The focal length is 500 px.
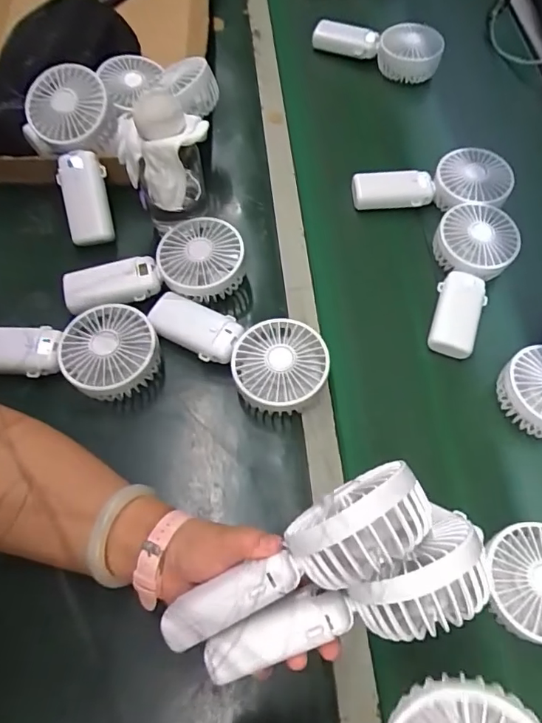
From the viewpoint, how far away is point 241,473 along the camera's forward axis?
438mm

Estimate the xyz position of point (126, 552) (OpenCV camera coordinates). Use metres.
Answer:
(-0.106, 0.141, 0.366)

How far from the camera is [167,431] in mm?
452

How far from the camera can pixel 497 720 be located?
240 mm

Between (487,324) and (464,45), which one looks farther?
(464,45)

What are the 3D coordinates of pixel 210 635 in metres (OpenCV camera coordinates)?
(-0.038, 0.171, 0.310)

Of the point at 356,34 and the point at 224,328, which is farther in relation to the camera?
the point at 356,34

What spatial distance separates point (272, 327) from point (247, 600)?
0.799 ft

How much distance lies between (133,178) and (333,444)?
32.3 cm

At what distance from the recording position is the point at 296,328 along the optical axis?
0.470 meters

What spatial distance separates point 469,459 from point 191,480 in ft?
0.900

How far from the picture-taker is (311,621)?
11.89 inches

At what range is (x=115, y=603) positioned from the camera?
44.0 cm

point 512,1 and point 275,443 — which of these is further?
point 512,1

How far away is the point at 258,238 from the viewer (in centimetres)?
53.4

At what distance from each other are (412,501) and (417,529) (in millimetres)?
16

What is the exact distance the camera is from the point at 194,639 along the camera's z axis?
1.025 feet

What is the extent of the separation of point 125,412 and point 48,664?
220mm

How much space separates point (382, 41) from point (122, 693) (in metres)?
0.822

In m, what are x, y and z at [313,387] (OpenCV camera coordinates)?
(0.037, 0.023, 0.437)

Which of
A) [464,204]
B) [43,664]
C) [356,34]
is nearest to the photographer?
[43,664]

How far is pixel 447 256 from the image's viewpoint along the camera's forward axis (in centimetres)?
54.8

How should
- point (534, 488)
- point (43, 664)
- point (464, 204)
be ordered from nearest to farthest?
point (43, 664) < point (534, 488) < point (464, 204)
